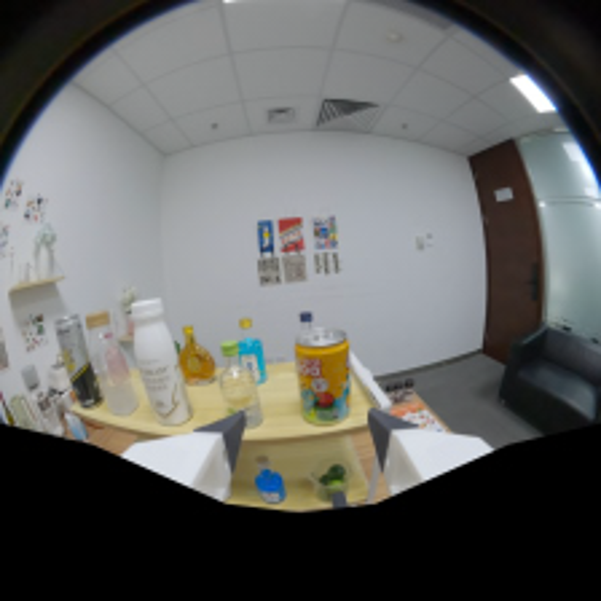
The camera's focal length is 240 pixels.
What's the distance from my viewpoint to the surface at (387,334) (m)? It's about 2.172 m away.
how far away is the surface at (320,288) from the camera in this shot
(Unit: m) That's 2.057 m.
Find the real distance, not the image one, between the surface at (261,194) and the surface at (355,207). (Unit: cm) I get 85.2 cm.
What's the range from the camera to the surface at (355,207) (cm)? It's 197.6 cm away.
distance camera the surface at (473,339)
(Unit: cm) Around 229.7 cm.
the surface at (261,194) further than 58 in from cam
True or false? True.
